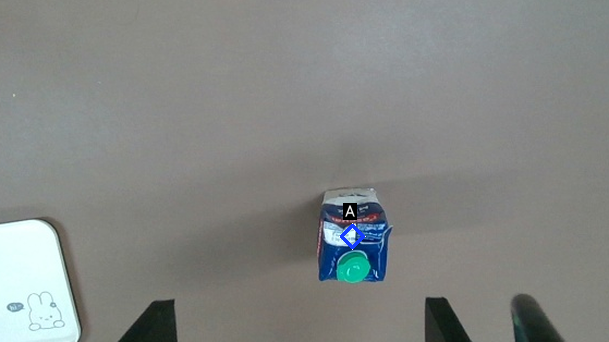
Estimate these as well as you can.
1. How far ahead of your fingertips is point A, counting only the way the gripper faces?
25.0 cm
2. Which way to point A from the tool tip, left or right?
right
